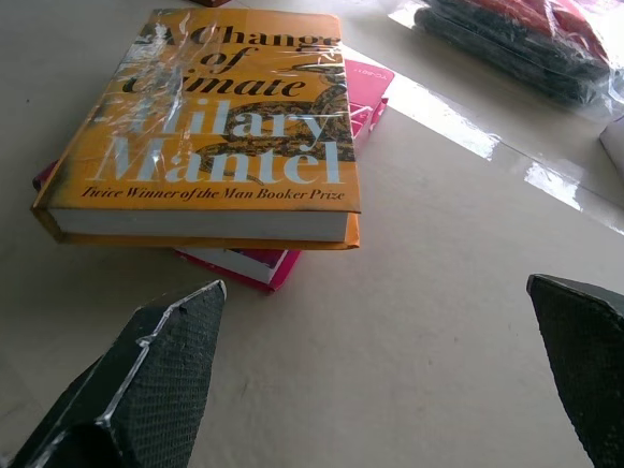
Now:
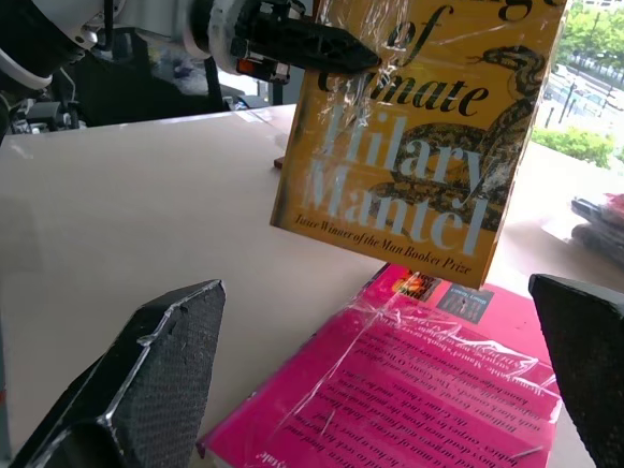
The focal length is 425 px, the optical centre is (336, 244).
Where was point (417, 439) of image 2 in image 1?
hidden
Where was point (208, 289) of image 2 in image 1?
on the gripper
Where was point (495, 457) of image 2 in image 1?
hidden
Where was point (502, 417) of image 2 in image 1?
hidden
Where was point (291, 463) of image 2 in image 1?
hidden
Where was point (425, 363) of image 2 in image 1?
hidden
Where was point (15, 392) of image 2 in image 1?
out of view
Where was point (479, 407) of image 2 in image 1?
hidden
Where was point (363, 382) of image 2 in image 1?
hidden
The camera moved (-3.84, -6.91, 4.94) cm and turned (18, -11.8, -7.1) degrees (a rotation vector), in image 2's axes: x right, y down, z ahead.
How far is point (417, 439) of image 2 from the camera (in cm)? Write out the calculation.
Same point in image 1: hidden, so can't triangulate
Depth by eye: about 21.0 cm
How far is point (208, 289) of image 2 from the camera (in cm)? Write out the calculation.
Same point in image 1: it moves with the camera, so can't triangulate
Depth by eye: about 9.2 cm
